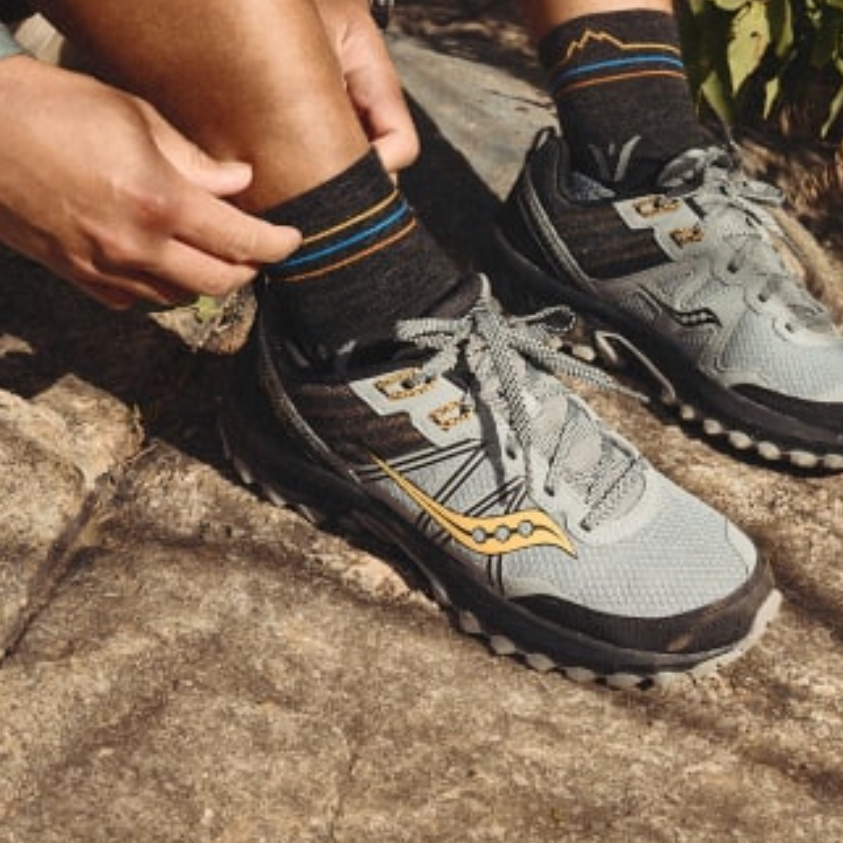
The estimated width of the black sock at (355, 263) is 9.4cm.
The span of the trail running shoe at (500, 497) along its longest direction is 27.8cm.
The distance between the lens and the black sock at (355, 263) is 100.6cm.
